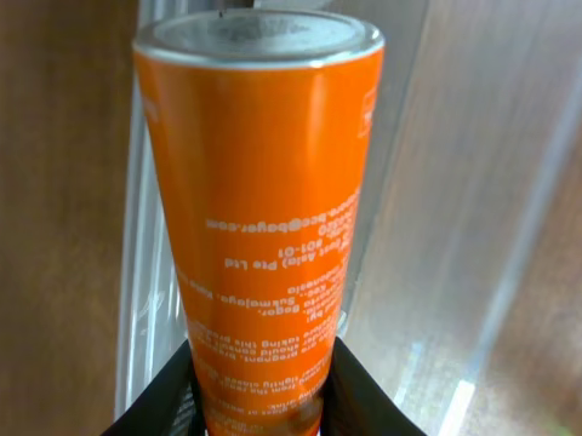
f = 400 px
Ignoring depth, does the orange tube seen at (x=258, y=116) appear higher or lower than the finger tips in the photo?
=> Higher.
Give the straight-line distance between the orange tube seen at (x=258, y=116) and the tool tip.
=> 2.7in.
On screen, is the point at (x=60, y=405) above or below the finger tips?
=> Below.
